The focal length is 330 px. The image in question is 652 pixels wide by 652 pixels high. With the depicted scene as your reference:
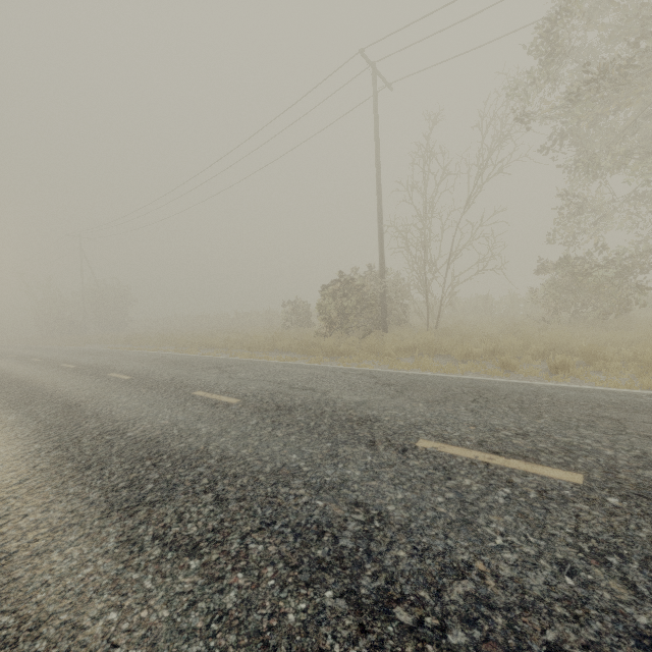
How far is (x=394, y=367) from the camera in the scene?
8.80 m

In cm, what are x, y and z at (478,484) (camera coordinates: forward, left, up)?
(288, -135, -140)

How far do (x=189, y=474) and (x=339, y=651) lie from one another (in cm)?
244

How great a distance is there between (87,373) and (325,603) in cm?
1155

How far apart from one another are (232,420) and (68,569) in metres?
2.71

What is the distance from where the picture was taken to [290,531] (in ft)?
8.30

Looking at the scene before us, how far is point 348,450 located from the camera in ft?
12.2

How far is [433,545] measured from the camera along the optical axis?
225cm

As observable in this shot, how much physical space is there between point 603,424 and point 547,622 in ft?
10.3

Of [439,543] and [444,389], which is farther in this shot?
[444,389]

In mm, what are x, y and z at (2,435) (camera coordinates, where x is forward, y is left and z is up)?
(5430, 5387, -1824)

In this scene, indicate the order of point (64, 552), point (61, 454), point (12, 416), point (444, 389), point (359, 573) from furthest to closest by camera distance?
point (12, 416)
point (444, 389)
point (61, 454)
point (64, 552)
point (359, 573)

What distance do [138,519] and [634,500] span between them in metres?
4.06

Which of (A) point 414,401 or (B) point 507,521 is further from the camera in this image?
(A) point 414,401

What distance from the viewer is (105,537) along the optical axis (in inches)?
106

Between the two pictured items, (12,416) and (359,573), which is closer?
(359,573)

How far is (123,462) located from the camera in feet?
13.1

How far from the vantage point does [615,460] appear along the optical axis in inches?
121

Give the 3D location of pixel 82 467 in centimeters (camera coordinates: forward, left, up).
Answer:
(398, 298, -172)

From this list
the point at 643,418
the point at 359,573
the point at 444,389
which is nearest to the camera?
the point at 359,573

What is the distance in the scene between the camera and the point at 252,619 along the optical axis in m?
1.87

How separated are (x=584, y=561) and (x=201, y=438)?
161 inches

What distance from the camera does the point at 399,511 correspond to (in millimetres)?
2619
